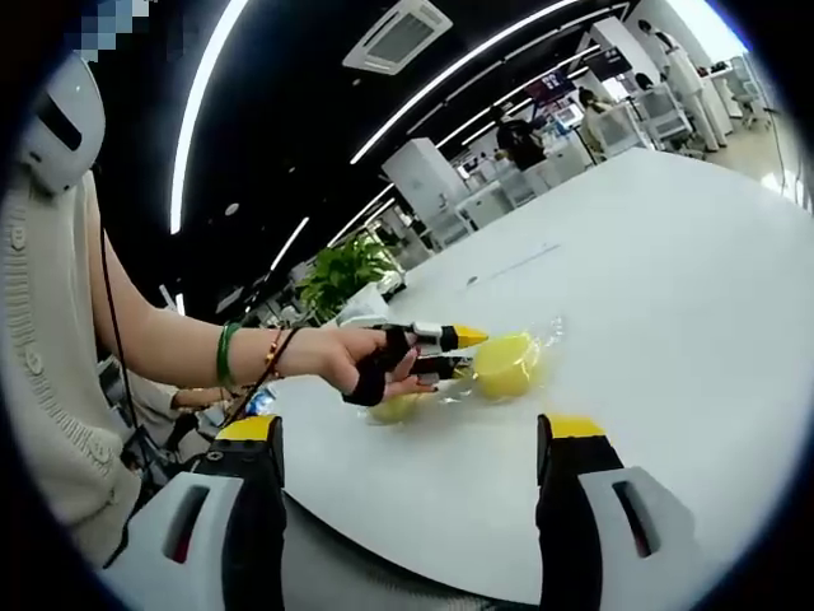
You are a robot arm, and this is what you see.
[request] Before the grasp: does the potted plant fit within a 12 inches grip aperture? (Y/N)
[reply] Y
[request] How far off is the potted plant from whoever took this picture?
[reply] ~36.7 inches
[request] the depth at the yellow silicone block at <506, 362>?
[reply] ~10.3 inches
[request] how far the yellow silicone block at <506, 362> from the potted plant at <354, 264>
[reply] ~29.8 inches
